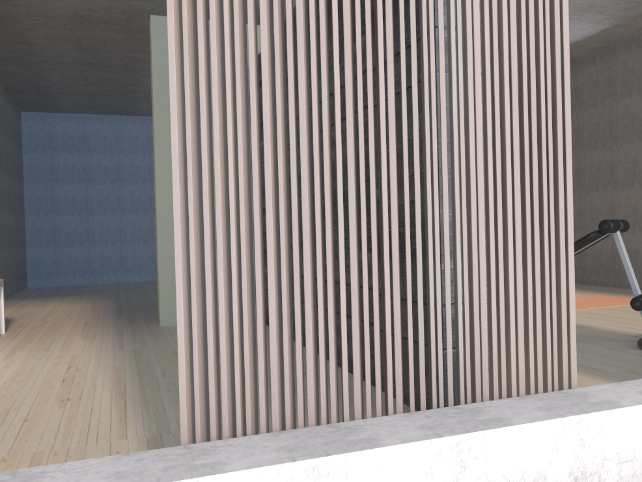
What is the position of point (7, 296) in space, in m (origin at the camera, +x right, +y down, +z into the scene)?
(-4.05, 0.71, 7.46)

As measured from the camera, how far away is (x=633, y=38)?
248 inches

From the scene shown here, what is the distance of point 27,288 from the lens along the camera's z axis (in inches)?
349

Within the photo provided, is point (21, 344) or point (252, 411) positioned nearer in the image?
point (252, 411)

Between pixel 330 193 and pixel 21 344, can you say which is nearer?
pixel 330 193

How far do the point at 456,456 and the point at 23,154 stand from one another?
371 inches

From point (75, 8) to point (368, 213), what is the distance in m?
3.92

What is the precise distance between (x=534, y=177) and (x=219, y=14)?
0.93 metres

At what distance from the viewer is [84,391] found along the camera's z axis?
2.74 m

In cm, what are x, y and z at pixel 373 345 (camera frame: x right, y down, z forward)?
(24, 48, 266)

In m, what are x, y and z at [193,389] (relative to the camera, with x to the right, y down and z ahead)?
(-0.29, 0.34, 1.32)

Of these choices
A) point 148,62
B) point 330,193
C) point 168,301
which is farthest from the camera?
point 148,62

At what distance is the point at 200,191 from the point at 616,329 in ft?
11.7

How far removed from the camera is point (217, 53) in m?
1.30

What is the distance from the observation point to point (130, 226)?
960 centimetres

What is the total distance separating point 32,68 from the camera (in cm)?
683

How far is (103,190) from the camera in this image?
946 centimetres

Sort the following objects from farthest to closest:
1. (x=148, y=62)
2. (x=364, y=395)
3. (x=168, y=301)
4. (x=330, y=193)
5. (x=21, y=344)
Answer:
(x=148, y=62) → (x=168, y=301) → (x=21, y=344) → (x=364, y=395) → (x=330, y=193)

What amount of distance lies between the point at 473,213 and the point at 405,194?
205 mm

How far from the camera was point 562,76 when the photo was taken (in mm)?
1652

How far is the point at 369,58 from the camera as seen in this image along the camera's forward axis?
1.42 m

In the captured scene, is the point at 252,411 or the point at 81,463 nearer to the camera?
the point at 81,463

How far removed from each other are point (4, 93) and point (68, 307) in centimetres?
343
